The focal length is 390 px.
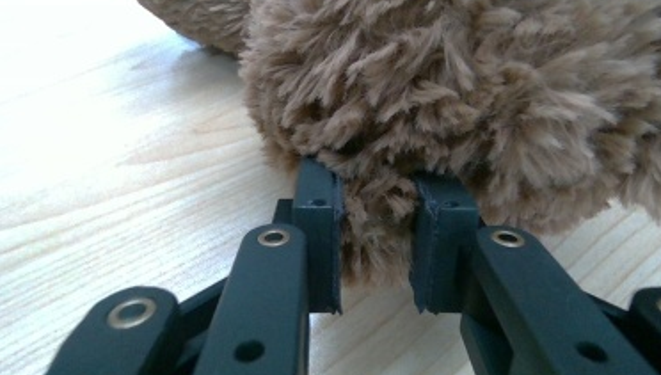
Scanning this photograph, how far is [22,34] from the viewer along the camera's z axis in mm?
211

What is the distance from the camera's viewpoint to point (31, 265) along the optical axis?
145mm

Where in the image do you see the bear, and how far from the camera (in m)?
(464, 80), 0.083 m

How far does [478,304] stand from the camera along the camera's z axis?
75 mm

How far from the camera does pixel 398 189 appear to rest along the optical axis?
95mm

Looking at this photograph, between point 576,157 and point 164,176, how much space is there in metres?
0.149

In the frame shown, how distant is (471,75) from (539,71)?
0.014m

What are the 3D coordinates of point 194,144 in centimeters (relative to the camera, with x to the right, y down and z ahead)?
(-6.0, -1.9, 17.4)

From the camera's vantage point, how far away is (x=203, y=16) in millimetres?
176

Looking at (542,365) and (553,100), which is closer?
(542,365)

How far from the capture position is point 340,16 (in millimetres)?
88

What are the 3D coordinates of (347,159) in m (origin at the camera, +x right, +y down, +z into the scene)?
(0.004, -0.007, 0.096)

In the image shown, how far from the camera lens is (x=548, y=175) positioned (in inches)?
3.51

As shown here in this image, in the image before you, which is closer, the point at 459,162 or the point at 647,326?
the point at 647,326

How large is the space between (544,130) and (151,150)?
0.154 metres

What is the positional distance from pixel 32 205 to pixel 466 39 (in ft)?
0.561

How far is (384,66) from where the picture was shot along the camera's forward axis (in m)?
0.085

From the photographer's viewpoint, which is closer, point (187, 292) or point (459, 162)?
point (459, 162)
